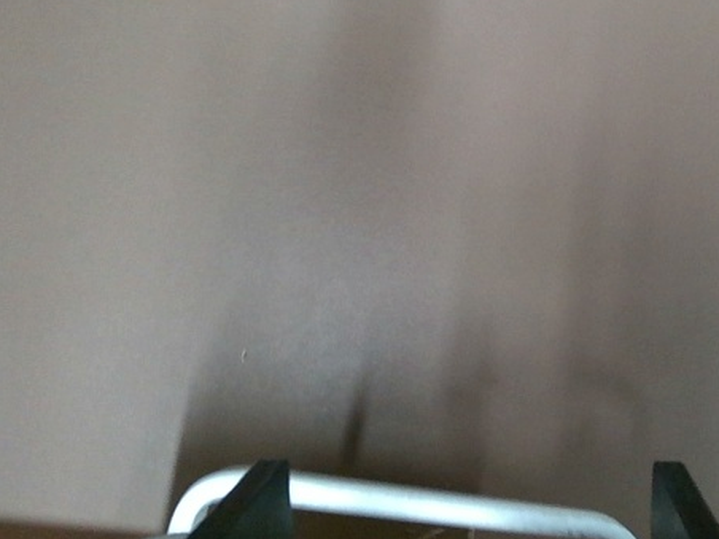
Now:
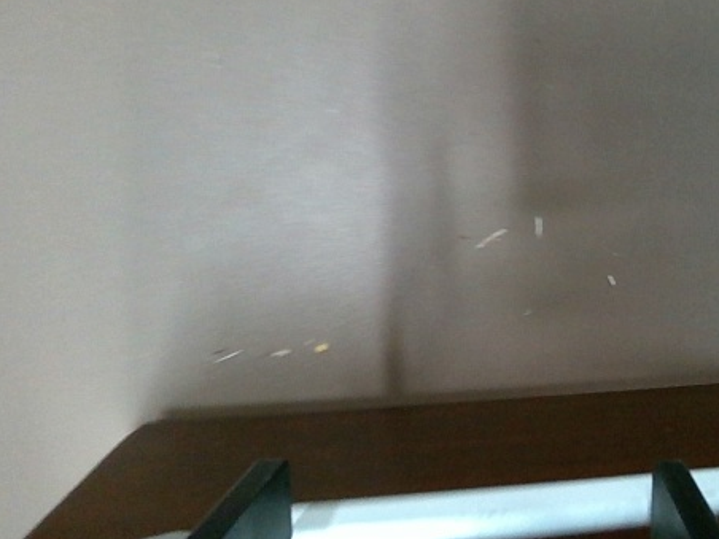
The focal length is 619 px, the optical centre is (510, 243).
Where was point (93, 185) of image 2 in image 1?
[124, 438]
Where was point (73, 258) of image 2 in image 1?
[85, 496]
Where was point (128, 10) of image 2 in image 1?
[198, 313]
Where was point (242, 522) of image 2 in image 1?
on the gripper
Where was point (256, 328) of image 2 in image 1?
out of view
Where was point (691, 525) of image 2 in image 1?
on the gripper
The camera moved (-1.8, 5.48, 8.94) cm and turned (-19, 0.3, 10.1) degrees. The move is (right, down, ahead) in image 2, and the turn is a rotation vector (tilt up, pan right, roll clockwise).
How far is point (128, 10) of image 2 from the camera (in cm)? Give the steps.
In image 1: (198, 313)
Lens distortion: small
Without the rotation = (198, 313) rotated by (19, -0.3, -10.1) degrees = (192, 161)
Parallax in y = 161 − 10 = 151 px
Pixels from centre = 161 − 243 = -82 px
Depth = (focal length × move down − pixels from centre × move ahead) / parallax = (619 × 5.48 − (-82) × 8.94) / 151 = (3392.12 − (-733.08)) / 151 = 4125.2 / 151 = 27.3 cm
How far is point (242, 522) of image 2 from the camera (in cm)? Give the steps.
In image 1: it moves with the camera, so can't triangulate
Depth by eye ≈ 12.5 cm
